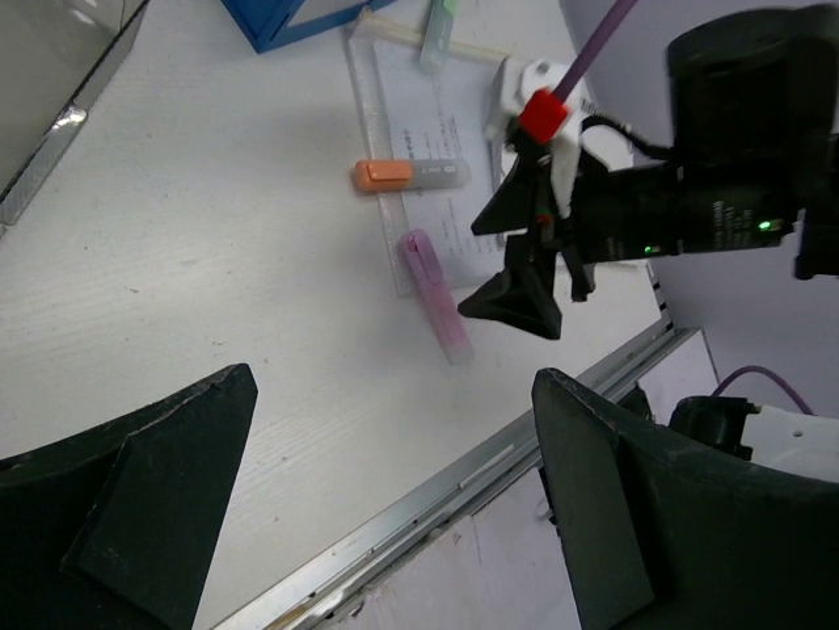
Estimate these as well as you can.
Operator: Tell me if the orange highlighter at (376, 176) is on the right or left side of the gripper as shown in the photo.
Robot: left
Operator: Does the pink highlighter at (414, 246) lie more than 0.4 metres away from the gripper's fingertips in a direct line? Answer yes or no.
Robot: no
